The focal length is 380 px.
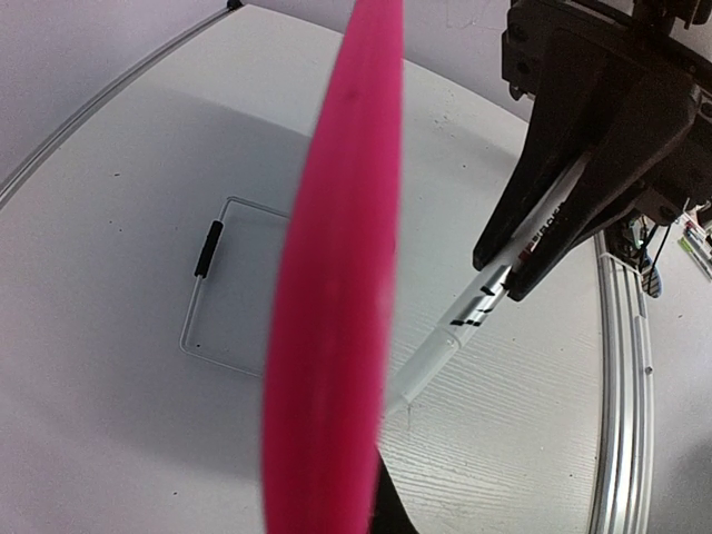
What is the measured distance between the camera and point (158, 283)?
301 mm

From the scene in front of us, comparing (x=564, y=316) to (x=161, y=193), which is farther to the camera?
(x=564, y=316)

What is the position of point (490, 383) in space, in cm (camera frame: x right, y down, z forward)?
(13.9, 11.9, 33.6)

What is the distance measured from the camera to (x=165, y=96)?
1.369 ft

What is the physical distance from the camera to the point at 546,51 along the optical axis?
3.98 inches

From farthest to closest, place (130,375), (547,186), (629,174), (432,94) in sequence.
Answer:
1. (432,94)
2. (130,375)
3. (547,186)
4. (629,174)

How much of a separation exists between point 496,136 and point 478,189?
0.154m

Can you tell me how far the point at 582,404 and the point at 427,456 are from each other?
0.682 feet

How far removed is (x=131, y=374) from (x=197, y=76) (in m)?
0.395

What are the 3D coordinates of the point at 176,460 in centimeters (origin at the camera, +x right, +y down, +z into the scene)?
(-12.7, 14.9, 23.6)

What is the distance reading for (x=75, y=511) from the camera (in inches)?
7.44

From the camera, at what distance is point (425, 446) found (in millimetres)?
291

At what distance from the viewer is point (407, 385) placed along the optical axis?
97mm

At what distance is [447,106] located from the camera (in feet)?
1.843

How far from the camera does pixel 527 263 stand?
103mm

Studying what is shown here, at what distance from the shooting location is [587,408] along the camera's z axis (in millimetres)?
349

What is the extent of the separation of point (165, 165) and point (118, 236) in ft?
0.321

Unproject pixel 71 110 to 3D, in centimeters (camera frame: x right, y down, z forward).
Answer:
(-35.6, -19.3, 37.5)

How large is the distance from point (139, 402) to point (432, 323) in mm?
268

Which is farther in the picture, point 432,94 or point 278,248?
point 432,94

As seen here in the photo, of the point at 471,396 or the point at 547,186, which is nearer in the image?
the point at 547,186

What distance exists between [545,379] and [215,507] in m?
0.339

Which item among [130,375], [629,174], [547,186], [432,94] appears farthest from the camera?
[432,94]
